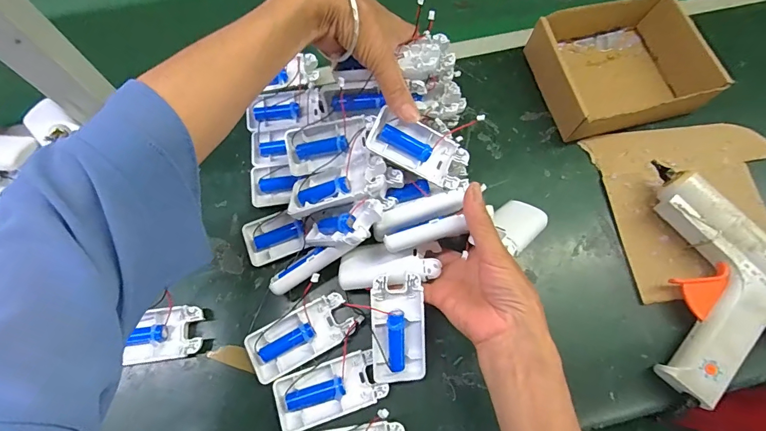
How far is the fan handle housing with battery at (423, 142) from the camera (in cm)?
36.2
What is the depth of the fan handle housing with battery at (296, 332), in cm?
35.9
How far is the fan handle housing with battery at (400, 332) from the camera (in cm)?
33.8
